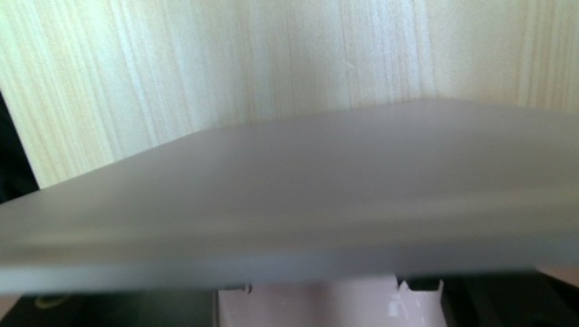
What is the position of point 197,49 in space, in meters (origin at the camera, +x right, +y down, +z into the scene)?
(-0.045, -0.056, 0.146)

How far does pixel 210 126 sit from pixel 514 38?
0.474 feet

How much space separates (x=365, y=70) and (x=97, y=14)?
13.6 cm

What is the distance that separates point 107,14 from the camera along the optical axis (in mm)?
148

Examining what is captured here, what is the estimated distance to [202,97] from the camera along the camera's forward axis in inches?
6.00

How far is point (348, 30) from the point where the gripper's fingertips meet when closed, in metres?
0.073

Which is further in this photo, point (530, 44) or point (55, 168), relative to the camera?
point (55, 168)

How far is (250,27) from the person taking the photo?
14.1 centimetres

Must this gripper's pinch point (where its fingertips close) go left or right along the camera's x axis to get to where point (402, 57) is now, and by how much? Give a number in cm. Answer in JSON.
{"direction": "right", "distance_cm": 4.3}

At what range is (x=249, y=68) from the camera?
14.6cm

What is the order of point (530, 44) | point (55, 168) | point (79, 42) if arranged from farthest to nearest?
1. point (55, 168)
2. point (79, 42)
3. point (530, 44)

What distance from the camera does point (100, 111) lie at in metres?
0.162

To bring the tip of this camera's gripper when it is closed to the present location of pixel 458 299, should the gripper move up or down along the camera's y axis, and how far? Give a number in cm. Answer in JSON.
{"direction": "down", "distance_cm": 2.1}

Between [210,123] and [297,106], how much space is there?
46 mm

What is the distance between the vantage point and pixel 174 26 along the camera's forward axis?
0.476ft

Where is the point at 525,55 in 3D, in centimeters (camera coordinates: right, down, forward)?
(10.2, -4.7, 12.7)

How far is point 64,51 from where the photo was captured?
15.6 centimetres

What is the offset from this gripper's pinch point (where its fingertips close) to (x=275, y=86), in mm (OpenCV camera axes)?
(-16, -44, 34)

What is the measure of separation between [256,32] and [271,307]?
0.508 ft

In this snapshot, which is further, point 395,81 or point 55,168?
point 55,168

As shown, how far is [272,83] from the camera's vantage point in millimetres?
146

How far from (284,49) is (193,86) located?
0.165ft

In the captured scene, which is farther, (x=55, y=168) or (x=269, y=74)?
(x=55, y=168)

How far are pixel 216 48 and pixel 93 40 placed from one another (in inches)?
2.61

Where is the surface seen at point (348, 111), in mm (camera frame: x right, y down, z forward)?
(29, -25, 144)

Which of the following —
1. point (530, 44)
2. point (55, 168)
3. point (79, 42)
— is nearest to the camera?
point (530, 44)

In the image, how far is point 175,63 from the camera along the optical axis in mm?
150
